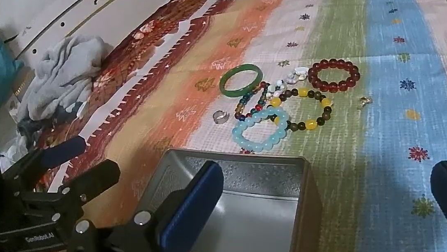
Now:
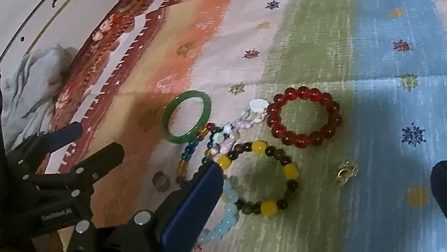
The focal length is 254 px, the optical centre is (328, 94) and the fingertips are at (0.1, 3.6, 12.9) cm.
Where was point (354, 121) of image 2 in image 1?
[368, 77]
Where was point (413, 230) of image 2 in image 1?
[411, 131]
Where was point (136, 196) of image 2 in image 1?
[194, 129]
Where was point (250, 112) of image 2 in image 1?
[295, 74]
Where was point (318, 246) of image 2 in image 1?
[347, 143]
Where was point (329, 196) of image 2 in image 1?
[353, 115]
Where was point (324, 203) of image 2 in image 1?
[350, 119]
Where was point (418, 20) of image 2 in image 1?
[411, 25]
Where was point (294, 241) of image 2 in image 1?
[329, 143]
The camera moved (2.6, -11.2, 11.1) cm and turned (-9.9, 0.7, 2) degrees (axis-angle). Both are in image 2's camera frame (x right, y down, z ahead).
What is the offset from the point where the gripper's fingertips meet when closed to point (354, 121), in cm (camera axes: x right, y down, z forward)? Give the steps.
Match in image 1: (368, 77)
Lens distortion: small
Without the rotation = (368, 77) rotated by (9.9, -0.7, -2) degrees = (364, 31)
Shift in y = 31 - 121 = -90 px
Pixels from centre = 31 - 94 = -63 px
Depth = (focal length * move down - pixels from centre * move ahead) / shift = (254 * (-11.2) - (-63) * 11.1) / (-90) = (-2844.8 - (-699.3)) / (-90) = -2145.5 / (-90) = 23.8 cm
Right of the camera = (x - centre x) * depth / focal length = (354 - 328) * 23.8 / 254 = 2.4 cm
Down from the camera = (y - centre y) * depth / focal length = (121 - 94) * 23.8 / 254 = 2.5 cm
Offset = (right, down, depth) - fingertips = (2.4, 2.5, 23.8) - (0.1, 3.6, 12.9) = (2.3, -1.1, 10.9) cm
If I closed now, would that point be between the fingertips? no
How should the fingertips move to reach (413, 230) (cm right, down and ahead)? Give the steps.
Match in image 1: (411, 131)
Lens distortion: too large to triangulate
Depth by eye ~ 16.6 cm
Right of the camera ~ 6.5 cm
Down from the camera ~ 10.4 cm
Offset = (right, down, depth) - fingertips = (6.5, 10.4, 16.6) - (0.1, 3.6, 12.9) = (6.4, 6.8, 3.7) cm
If I closed now, would that point be between the fingertips? no
